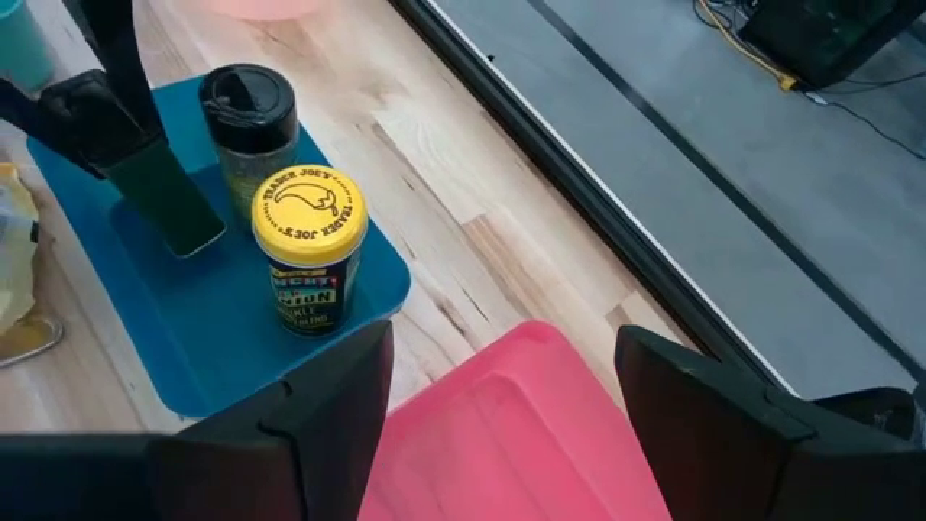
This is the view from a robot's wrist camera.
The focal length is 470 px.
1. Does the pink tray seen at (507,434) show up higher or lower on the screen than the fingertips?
lower
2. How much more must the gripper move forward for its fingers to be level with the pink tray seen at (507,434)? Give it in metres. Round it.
0.14 m
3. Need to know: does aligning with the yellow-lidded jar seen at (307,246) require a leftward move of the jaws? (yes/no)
yes
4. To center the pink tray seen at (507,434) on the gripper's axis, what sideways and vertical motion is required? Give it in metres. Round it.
0.02 m to the right; 0.15 m down
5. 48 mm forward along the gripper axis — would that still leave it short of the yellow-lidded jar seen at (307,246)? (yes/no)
yes
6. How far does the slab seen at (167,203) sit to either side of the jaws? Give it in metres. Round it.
0.17 m to the left
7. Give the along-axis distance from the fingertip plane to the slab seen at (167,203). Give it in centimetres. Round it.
15 cm
